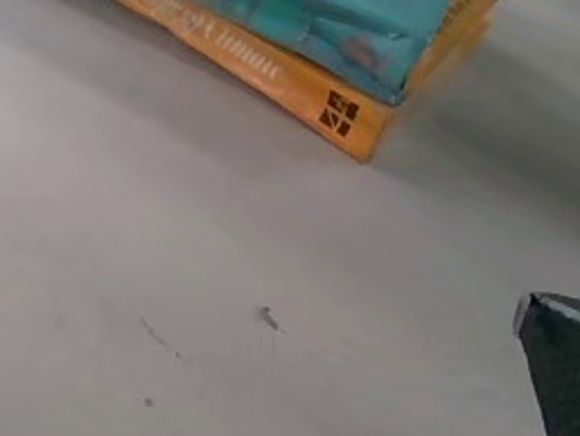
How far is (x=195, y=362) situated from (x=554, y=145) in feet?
0.639

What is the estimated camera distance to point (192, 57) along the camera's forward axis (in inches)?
11.63

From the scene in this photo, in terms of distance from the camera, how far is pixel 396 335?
243mm

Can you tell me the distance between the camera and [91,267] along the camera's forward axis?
21.8 cm

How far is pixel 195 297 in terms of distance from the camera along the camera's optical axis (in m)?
0.225

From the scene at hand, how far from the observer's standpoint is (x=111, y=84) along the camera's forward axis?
27.0 centimetres

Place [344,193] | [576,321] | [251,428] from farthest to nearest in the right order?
[344,193]
[251,428]
[576,321]

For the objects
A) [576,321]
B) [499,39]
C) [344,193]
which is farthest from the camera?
[499,39]

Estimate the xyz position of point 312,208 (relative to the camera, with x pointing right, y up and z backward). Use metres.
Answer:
(0.006, 0.002, -0.266)

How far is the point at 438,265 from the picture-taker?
27.1 centimetres

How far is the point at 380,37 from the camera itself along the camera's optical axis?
28.3 cm

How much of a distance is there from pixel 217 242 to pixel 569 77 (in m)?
0.222

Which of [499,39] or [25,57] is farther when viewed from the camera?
[499,39]

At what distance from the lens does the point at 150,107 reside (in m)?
0.270

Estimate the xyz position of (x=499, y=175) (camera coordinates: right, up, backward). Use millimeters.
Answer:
(69, 14, -320)

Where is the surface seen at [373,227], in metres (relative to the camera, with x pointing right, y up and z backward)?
(0.024, -0.003, -0.271)

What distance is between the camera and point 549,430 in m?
0.099

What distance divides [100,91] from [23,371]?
4.17 inches

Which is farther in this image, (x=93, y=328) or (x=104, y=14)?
(x=104, y=14)

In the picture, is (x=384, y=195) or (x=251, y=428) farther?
(x=384, y=195)

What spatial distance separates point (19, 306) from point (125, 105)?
0.085 metres

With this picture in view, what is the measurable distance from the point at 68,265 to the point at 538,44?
0.271 m

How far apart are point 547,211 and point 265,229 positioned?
4.40 inches
